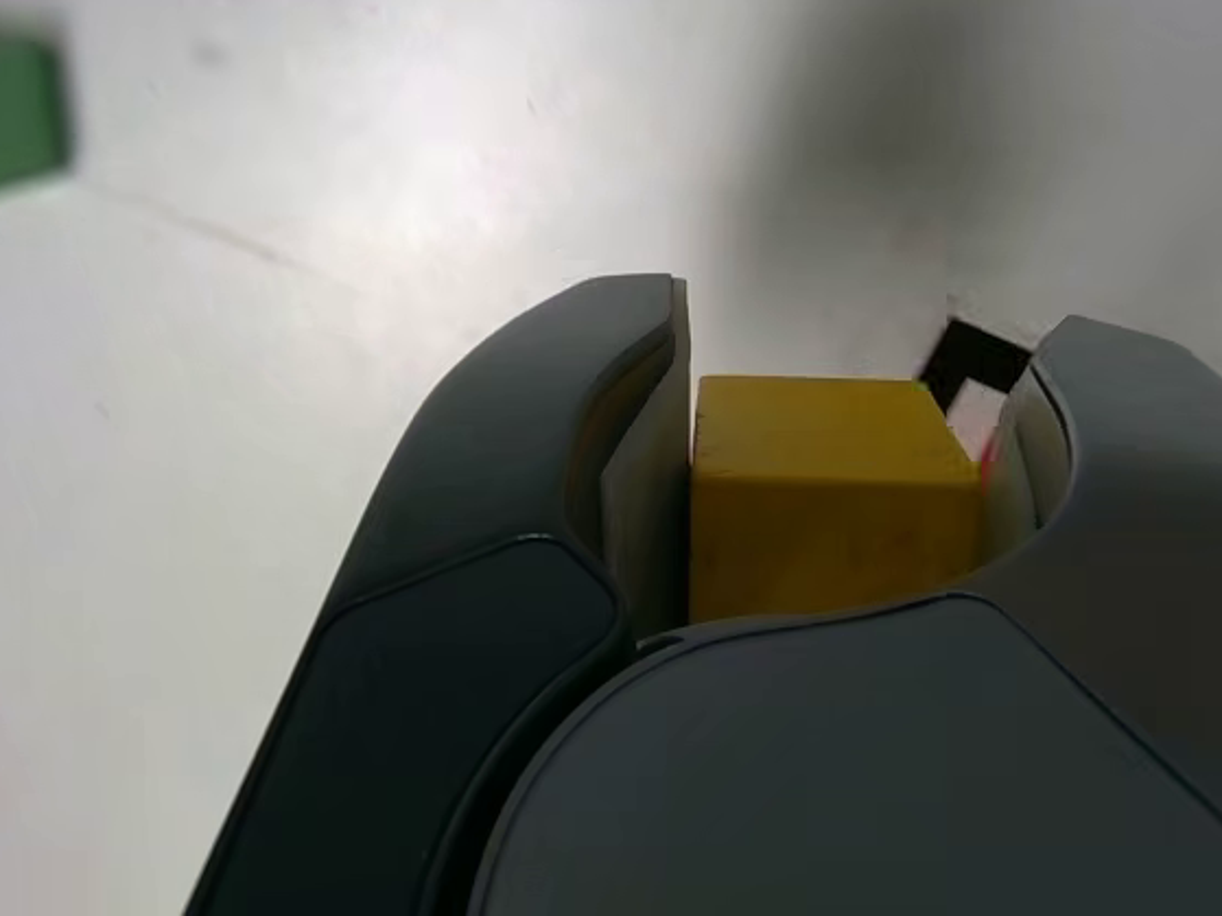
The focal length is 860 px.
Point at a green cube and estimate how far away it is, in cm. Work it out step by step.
Pixel: (9, 112)
Edges: (20, 22), (20, 184)
Size in the image = 184 - 22 = 162 px
Real size ~ 4.8 cm
Distance = focal length * real size / size in the image = 860 * 4.8 / 162 = 25.5 cm
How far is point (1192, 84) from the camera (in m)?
0.266
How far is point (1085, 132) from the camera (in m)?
0.271
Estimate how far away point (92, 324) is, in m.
0.291
